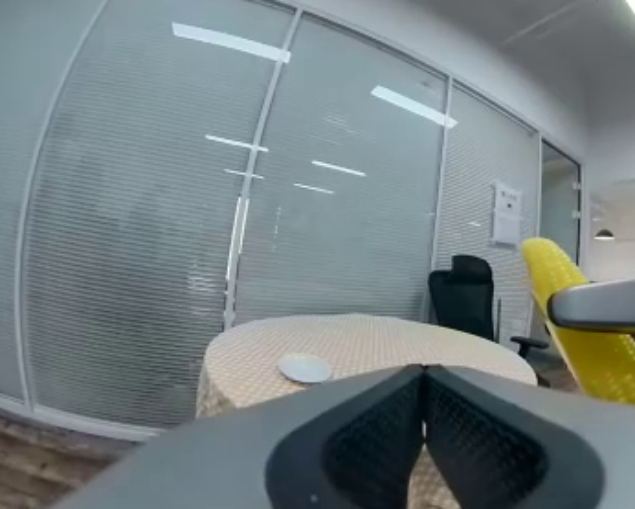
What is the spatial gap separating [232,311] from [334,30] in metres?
1.59

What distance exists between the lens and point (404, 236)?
4.928 ft

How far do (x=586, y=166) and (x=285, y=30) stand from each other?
3.17 metres

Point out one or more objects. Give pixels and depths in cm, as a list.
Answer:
- corn cob (593, 342): 10.8 cm
- plate (307, 370): 65.5 cm

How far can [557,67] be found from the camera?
5.843ft

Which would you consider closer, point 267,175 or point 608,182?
point 267,175

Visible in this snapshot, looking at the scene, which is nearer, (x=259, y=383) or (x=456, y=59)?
(x=259, y=383)

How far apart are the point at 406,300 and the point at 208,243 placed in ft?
3.49

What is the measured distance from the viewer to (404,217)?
58.92 inches

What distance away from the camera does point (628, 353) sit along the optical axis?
0.295 feet

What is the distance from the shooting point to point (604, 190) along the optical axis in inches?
71.12

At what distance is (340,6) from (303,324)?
69.52 inches

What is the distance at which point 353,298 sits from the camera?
145.2 centimetres

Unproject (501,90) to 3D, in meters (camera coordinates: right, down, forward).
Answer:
(1.381, -1.327, 1.642)

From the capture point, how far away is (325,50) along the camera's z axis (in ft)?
4.41

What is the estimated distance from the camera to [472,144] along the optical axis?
1.59 m

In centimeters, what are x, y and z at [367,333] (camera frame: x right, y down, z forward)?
(18.1, 30.4, 104.0)

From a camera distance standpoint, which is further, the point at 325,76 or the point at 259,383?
the point at 325,76
